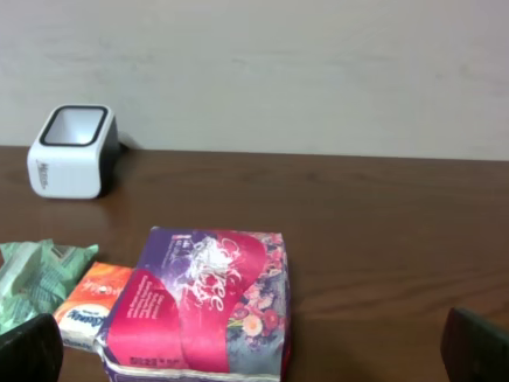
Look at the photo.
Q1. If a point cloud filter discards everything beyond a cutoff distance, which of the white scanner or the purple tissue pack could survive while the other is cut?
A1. The purple tissue pack

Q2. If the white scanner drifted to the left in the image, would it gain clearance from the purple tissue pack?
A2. Yes

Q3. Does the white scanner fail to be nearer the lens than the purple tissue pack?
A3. Yes

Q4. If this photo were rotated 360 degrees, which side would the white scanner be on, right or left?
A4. Left

